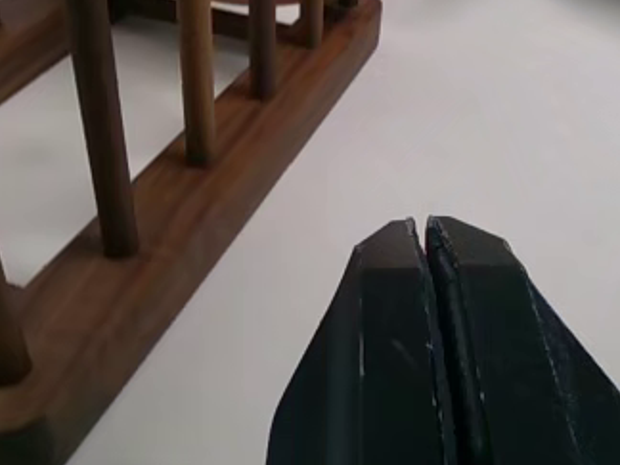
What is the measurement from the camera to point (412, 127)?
0.845 feet

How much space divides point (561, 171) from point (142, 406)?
150mm

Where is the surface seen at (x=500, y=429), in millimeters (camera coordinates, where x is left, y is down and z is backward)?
(-16, 16, -62)

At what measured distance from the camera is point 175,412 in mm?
170

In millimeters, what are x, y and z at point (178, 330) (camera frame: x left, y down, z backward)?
(31, 23, -187)

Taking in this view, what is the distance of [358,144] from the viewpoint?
9.78 inches

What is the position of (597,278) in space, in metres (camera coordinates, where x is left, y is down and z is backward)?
(-0.079, 0.013, -0.206)

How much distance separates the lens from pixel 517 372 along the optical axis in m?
0.07

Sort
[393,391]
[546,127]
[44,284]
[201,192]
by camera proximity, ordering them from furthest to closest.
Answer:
[546,127], [201,192], [44,284], [393,391]

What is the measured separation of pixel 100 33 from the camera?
143mm

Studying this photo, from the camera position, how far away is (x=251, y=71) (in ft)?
0.75

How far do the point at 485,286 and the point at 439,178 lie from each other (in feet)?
0.53

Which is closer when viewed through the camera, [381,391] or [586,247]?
[381,391]

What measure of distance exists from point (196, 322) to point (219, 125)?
0.06m

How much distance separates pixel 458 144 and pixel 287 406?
0.634 ft

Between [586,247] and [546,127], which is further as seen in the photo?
[546,127]

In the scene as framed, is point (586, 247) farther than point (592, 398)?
Yes

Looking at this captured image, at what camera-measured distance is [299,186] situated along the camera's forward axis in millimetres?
230

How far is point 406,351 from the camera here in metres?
0.07

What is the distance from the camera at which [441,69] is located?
0.29 m

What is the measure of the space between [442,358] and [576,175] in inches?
7.36

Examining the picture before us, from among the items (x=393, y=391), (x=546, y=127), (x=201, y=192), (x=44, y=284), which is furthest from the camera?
(x=546, y=127)

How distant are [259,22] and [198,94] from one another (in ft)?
0.13
